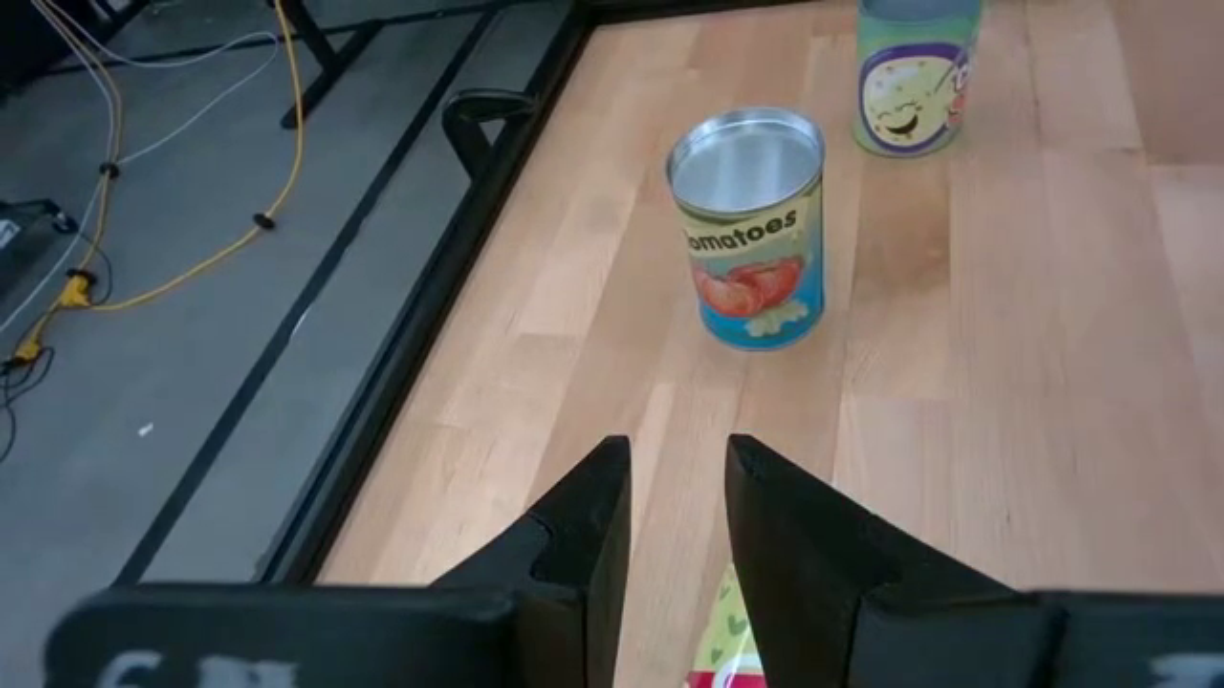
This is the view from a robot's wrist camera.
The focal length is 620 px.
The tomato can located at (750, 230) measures 63 millimeters across.
